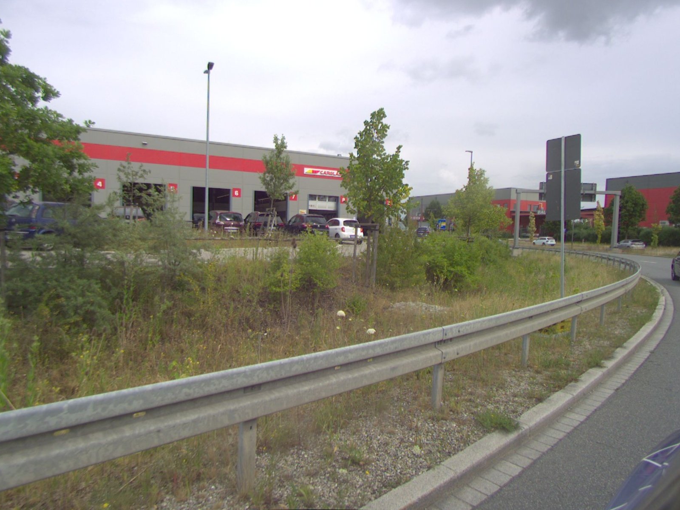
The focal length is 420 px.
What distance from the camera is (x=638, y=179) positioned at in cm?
7707

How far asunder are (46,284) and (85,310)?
938 millimetres

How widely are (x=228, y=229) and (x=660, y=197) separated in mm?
80988

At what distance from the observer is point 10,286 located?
7.50 metres

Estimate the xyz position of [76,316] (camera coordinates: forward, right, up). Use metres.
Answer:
(7.39, -4.77, -1.07)

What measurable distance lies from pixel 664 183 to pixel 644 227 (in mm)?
10239

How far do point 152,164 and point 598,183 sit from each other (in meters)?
47.7

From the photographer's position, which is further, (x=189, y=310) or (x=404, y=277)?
(x=404, y=277)

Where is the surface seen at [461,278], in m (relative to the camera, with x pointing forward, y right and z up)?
(18.39, 5.19, -0.95)

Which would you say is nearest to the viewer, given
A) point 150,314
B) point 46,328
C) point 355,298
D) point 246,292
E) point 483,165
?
point 46,328

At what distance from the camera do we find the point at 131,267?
28.3 ft

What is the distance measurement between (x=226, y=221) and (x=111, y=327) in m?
13.6

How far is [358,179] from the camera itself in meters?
12.4

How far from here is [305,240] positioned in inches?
447

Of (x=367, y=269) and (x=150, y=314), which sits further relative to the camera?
(x=367, y=269)

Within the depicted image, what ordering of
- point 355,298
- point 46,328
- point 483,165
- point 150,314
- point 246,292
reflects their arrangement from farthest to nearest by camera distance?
point 483,165 → point 355,298 → point 246,292 → point 150,314 → point 46,328

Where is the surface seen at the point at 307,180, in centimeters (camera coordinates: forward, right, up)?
(3691, -288, 628)

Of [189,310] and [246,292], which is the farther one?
[246,292]

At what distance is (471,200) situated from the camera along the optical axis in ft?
67.4

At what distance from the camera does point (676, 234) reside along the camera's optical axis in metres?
60.7

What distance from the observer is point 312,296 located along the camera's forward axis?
1166 centimetres

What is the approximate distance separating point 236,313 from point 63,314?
3392mm

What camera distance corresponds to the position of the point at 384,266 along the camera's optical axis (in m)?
13.6
